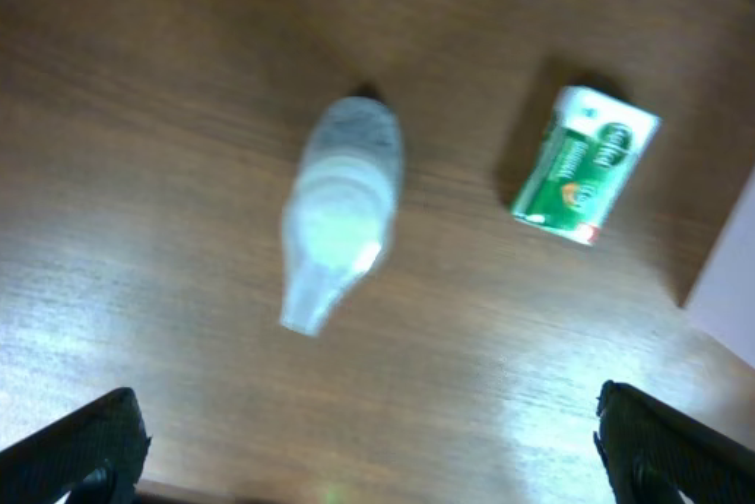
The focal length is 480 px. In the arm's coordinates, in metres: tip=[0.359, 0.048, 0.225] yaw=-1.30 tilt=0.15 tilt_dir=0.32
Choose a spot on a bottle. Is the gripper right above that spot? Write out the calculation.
Bottle: pixel (340, 206)
Going straight down, the gripper lands at: (378, 188)
Gap right in the picture ≈ -0.012 m
Gap up in the picture ≈ 0.024 m (measured parallel to the ground, though from here the point appears below the landing spot)
Picture right, in the arm's axes = (cos(yaw), sin(yaw)) = (cos(-1.30), sin(-1.30)) = (0.267, -0.964)
Picture up, in the arm's axes = (-sin(yaw), cos(yaw)) = (0.964, 0.267)
Move = gap right × picture right + gap up × picture up = -0.012 × (0.267, -0.964) + 0.024 × (0.964, 0.267) = (0.020, 0.018) m
New position = tip + move = (0.359, 0.048) + (0.020, 0.018) = (0.379, 0.066) m
Length of the move = √(0.020² + 0.018²) = 0.027 m
Lined up (within 0.02 m)? 0.027 ≥ 0.02, so no
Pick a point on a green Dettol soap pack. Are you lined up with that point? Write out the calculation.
Green Dettol soap pack: pixel (600, 130)
Going straight down, the gripper lands at: (378, 188)
Gap right in the picture ≈ 0.132 m
Gap up in the picture ≈ 0.042 m
Picture right, in the arm's axes = (cos(yaw), sin(yaw)) = (cos(-1.30), sin(-1.30)) = (0.267, -0.964)
Picture up, in the arm's axes = (-sin(yaw), cos(yaw)) = (0.964, 0.267)
Move = gap right × picture right + gap up × picture up = 0.132 × (0.267, -0.964) + 0.042 × (0.964, 0.267) = (0.076, -0.116) m
New position = tip + move = (0.359, 0.048) + (0.076, -0.116) = (0.435, -0.068) m
Length of the move = √(0.076² + (-0.116)²) = 0.139 m
Lined up (within 0.02 m)? 0.139 ≥ 0.02, so no
